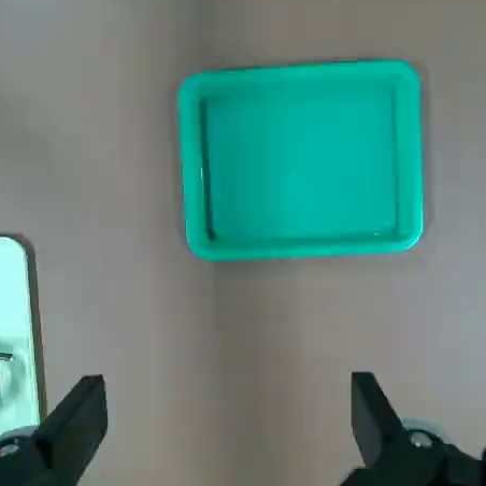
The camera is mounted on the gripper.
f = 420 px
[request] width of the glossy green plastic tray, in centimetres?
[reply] 33.6 centimeters
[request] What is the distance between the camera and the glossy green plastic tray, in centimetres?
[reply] 60.7 centimeters
